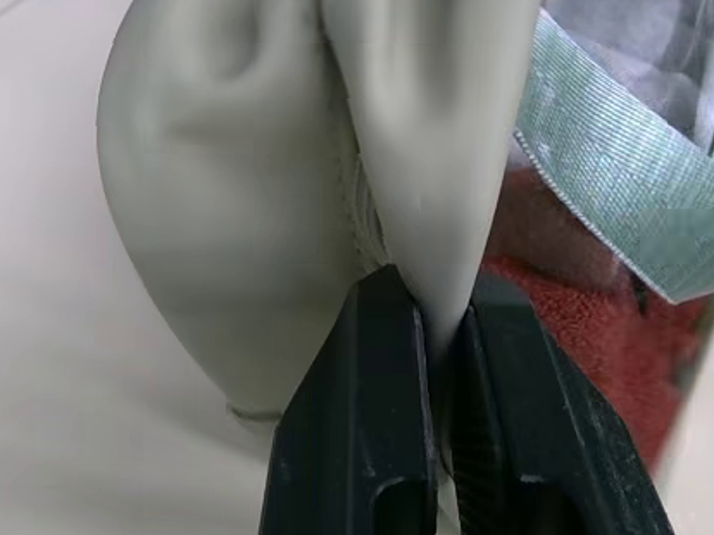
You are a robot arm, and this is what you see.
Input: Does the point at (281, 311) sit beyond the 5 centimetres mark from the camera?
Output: Yes.
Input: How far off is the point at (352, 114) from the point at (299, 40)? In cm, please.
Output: 1.4 centimetres
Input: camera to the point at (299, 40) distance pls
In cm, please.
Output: It's roughly 8.7 centimetres from the lens.
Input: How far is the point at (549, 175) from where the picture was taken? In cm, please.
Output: It's roughly 10.5 centimetres from the lens.
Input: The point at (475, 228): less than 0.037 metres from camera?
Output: No.
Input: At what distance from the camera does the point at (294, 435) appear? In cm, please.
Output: The camera is 6.6 centimetres from the point at (294, 435).
